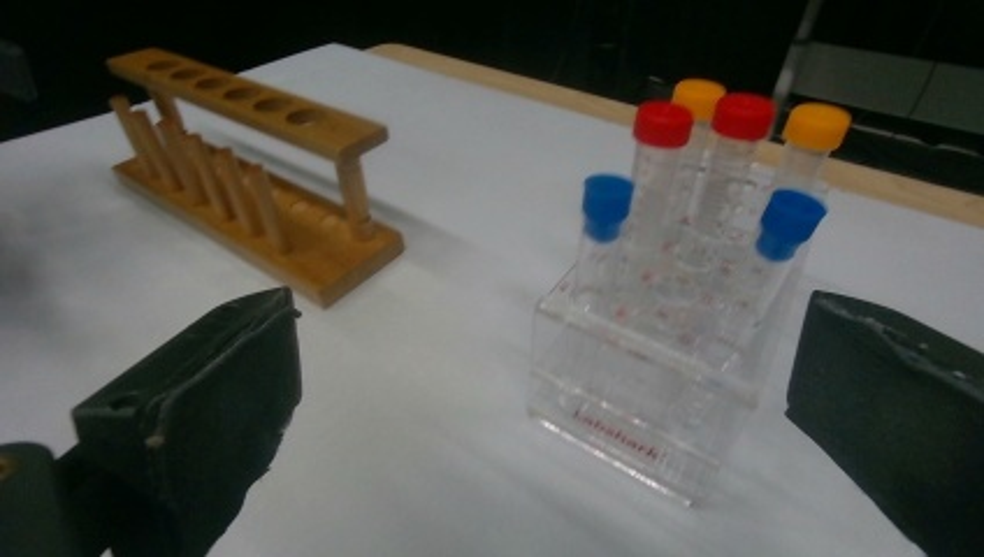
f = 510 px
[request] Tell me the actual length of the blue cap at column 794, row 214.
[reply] ~2.3cm.
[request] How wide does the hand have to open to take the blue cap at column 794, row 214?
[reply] ~1.4cm.
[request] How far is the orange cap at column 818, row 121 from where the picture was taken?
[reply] ~19.2cm.
